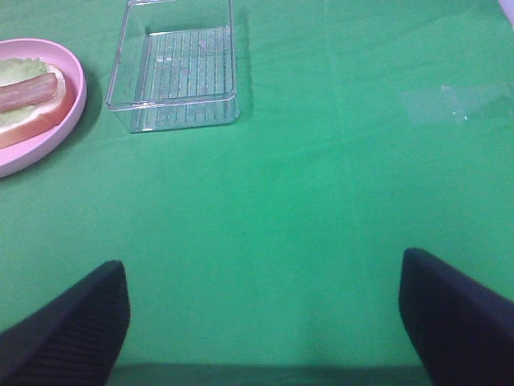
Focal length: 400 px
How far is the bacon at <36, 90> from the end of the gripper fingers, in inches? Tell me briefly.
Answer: 16.8 in from the fingertips.
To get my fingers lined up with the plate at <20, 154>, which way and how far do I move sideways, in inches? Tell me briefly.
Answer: Looks like 8.9 in to the left.
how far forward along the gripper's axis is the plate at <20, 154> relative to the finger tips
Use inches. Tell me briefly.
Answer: 11.2 in.
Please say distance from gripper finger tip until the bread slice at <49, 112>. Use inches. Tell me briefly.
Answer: It's 15.9 in.
